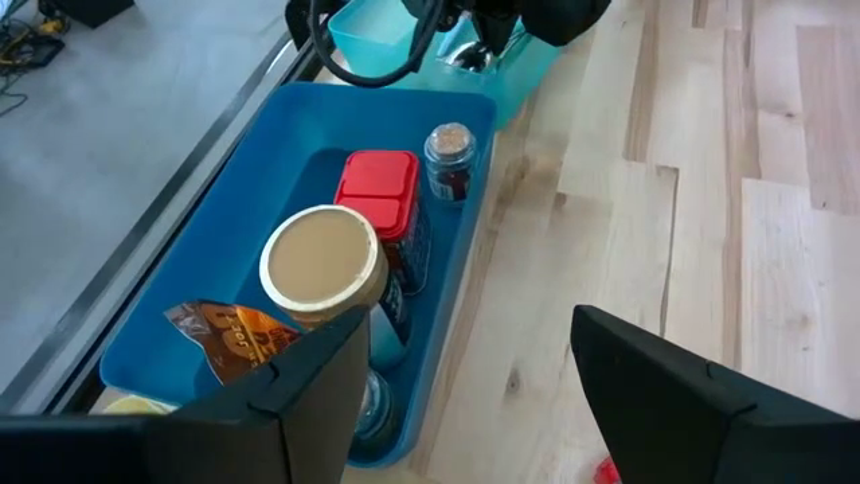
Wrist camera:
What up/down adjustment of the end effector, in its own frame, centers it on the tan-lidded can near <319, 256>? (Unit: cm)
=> 2.2cm down
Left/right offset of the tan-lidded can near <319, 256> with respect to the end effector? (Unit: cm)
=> 6.7cm left
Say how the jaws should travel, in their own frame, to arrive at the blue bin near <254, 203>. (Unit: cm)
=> 15.5cm left, 3.1cm down, 24.1cm forward
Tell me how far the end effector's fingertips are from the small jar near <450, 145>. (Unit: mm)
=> 215mm
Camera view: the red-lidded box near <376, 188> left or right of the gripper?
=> left
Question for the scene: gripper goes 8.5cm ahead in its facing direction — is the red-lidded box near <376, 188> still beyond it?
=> yes
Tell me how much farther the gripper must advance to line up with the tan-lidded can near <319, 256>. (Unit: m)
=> 0.102m
